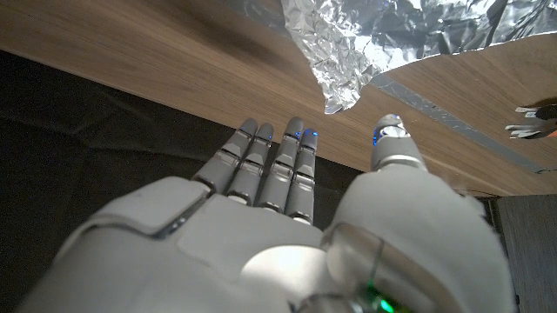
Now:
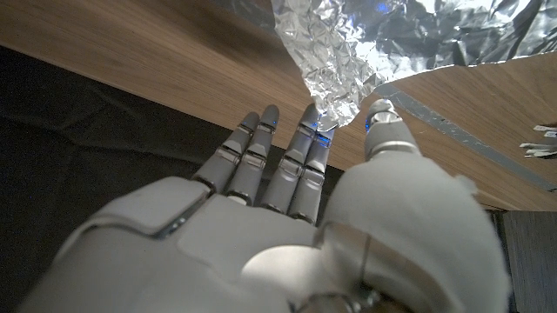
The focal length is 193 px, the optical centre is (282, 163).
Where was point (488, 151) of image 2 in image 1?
[477, 136]
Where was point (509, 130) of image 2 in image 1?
[494, 114]
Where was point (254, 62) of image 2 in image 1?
[261, 60]
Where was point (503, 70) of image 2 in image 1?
[483, 57]
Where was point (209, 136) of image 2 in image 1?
[216, 136]
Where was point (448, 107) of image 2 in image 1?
[438, 94]
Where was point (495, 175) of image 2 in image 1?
[486, 159]
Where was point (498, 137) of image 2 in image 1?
[484, 121]
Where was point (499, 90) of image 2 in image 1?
[481, 76]
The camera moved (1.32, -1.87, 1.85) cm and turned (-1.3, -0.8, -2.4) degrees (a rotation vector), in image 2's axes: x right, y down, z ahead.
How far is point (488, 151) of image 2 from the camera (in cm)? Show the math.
In image 1: (477, 136)
Lens distortion: small
Corrected for the turn = (477, 136) rotated by (1.3, 0.8, 2.4) degrees = (484, 140)
Parallax in y = 140 - 151 = -11 px
Pixels from centre = 140 - 163 = -23 px
Depth = (focal length * move down - pixels from centre * move ahead) / parallax = (193 * (-1.87) - (-23) * 1.85) / (-11) = (-360.91 - (-42.55)) / (-11) = -318.36 / (-11) = 28.9 cm
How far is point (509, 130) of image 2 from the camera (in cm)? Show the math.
In image 1: (494, 114)
Lens distortion: small
Corrected for the turn = (494, 114) rotated by (1.3, 0.8, 2.4) degrees = (503, 118)
Parallax in y = 118 - 130 = -12 px
Pixels from centre = 118 - 163 = -45 px
Depth = (focal length * move down - pixels from centre * move ahead) / parallax = (193 * (-1.87) - (-45) * 1.85) / (-12) = (-360.91 - (-83.25)) / (-12) = -277.66 / (-12) = 23.1 cm
